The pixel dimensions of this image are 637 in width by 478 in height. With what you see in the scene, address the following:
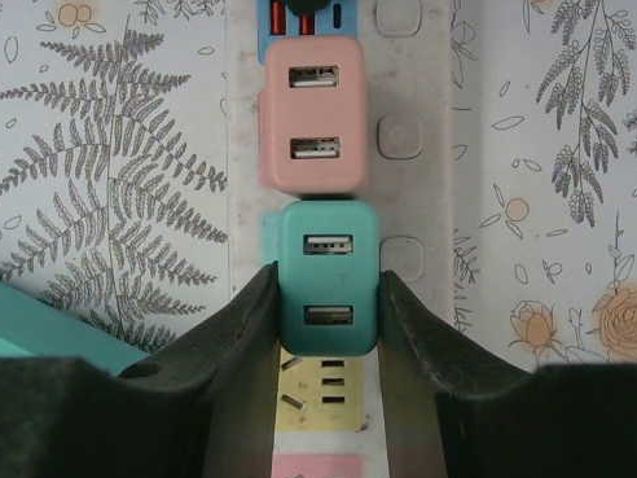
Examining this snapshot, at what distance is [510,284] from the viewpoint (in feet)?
0.667

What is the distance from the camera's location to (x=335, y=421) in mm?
177

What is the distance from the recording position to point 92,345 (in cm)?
18.4

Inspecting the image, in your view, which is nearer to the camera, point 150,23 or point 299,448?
point 299,448

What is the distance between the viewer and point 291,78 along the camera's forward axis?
0.420 feet

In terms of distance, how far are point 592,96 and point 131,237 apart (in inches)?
7.65

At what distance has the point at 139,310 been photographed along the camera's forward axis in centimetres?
21.0

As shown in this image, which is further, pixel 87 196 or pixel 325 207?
pixel 87 196

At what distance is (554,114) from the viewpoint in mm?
198

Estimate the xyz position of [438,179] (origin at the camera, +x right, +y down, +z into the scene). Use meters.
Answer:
(0.041, -0.020, 0.172)

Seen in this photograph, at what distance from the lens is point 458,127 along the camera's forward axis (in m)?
0.200

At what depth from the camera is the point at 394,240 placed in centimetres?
17.3

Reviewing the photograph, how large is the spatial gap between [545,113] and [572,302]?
77mm

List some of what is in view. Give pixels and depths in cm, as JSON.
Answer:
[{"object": "strip", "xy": [418, 74], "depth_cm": 17.0}, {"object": "teal plug", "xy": [328, 257], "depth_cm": 12.9}, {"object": "pink plug", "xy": [315, 113], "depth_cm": 12.6}]

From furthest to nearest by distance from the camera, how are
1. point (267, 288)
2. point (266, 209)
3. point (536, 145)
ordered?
point (536, 145), point (266, 209), point (267, 288)

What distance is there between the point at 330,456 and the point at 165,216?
0.362ft

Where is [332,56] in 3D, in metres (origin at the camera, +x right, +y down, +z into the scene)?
(0.003, -0.046, 0.126)

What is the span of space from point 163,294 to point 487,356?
0.506 feet
